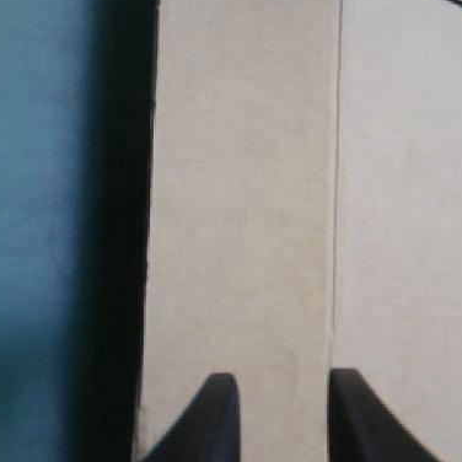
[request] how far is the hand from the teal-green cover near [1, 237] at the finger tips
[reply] ~4.4 inches
